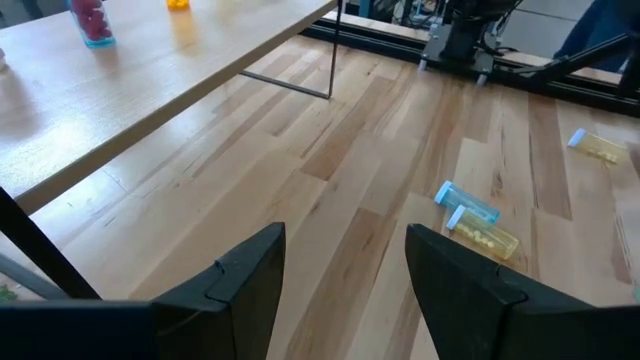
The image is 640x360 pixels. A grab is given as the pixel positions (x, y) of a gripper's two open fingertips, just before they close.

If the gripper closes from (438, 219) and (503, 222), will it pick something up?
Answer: Yes

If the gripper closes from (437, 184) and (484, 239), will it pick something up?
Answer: Yes

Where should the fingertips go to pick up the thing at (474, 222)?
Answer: [[428, 192], [501, 233]]

